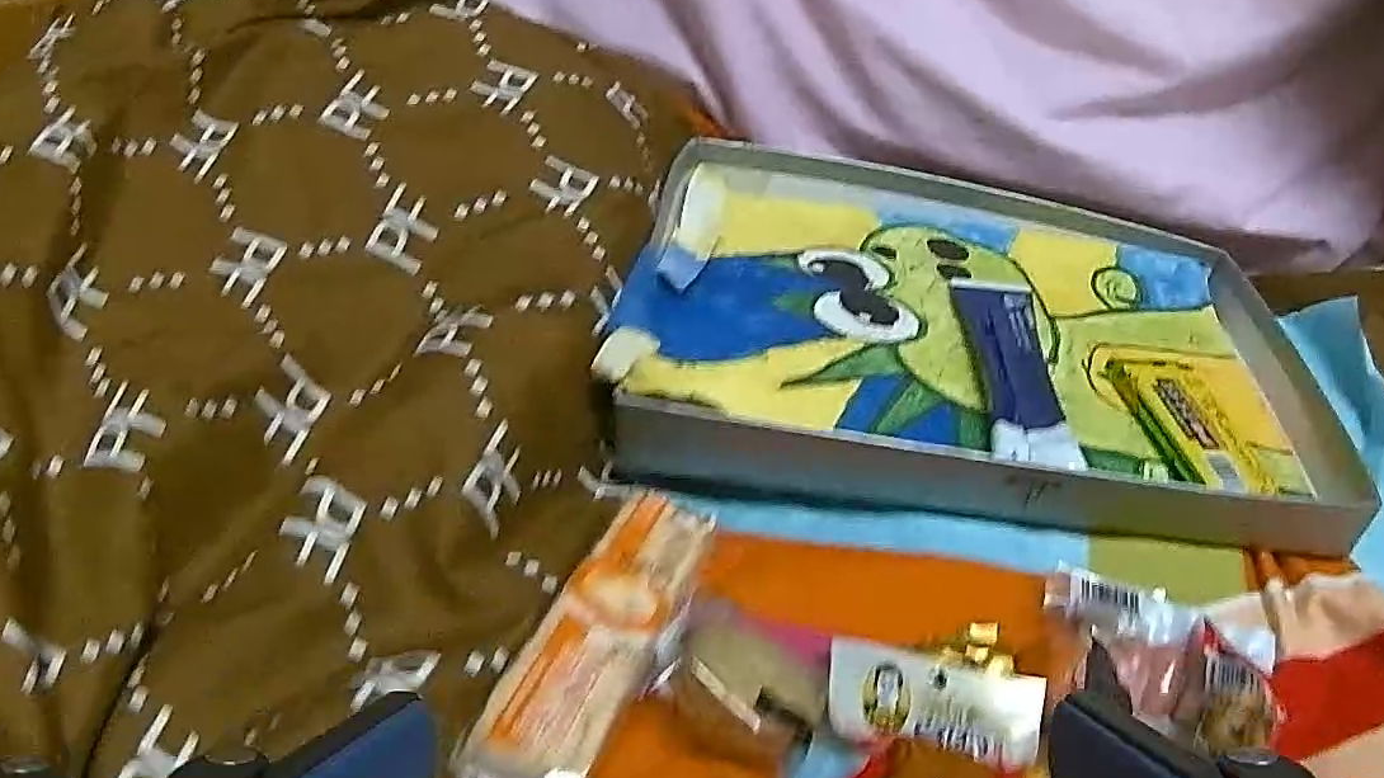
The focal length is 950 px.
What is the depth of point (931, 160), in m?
0.59
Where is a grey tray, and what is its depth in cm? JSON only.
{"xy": [999, 484], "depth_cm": 36.7}
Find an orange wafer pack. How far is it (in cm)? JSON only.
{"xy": [599, 652], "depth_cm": 28.0}
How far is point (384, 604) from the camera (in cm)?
28.7
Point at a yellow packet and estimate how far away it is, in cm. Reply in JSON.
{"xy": [1177, 411], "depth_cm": 43.2}
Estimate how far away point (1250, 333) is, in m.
0.51
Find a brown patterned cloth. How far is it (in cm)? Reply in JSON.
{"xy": [98, 386], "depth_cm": 27.8}
